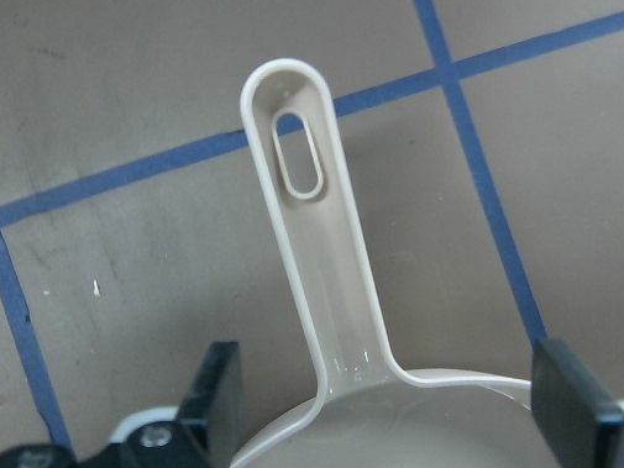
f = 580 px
farther target (point (30, 42), point (126, 446)): Point (30, 42)
point (413, 348)–point (157, 287) distance: 13cm
point (450, 399) to point (126, 446) dist: 21cm
point (501, 383) camera distance: 28cm
